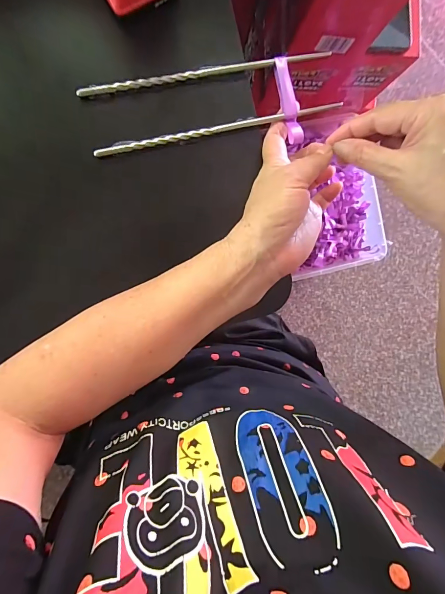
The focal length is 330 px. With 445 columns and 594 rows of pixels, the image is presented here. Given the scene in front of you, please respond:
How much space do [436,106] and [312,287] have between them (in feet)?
3.028

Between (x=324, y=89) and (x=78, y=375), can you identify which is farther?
(x=324, y=89)

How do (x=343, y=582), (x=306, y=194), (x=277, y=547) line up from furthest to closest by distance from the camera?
(x=306, y=194) → (x=277, y=547) → (x=343, y=582)

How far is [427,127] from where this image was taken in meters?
0.218

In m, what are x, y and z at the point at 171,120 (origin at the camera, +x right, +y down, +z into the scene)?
(-0.046, -0.159, 0.300)

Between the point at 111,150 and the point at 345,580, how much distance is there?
0.326 metres

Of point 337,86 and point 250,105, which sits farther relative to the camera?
point 337,86

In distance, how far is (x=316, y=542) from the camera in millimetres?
184

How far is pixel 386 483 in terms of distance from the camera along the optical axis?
0.213 m

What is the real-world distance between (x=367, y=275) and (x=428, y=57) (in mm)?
783

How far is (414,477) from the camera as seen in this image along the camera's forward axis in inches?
8.67

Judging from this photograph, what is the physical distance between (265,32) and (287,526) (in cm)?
68.8

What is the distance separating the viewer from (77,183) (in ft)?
0.960

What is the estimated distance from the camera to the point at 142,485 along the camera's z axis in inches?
8.31

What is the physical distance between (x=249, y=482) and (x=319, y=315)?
0.964 metres

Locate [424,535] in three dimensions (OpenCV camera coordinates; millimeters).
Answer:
(108, 128, 179)

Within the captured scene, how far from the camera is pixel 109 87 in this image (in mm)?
278

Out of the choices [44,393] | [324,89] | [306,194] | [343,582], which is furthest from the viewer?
[324,89]

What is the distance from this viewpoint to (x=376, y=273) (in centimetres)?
115.2

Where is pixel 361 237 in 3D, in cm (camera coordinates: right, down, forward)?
(30.0, -12.8, 71.9)

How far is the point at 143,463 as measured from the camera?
228 mm

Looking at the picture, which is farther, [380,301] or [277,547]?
[380,301]

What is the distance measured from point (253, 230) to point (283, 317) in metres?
0.893
